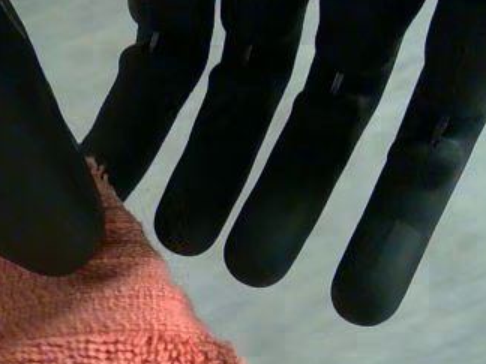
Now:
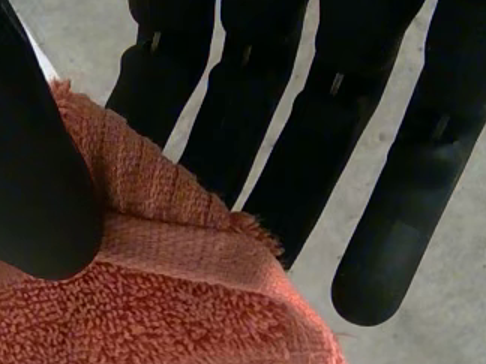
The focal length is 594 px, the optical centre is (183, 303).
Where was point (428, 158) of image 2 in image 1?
on the gripper
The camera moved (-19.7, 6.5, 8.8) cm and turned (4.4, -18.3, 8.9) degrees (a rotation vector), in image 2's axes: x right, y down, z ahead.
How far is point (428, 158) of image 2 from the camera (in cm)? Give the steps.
In image 1: it moves with the camera, so can't triangulate
Depth ≈ 11.6 cm
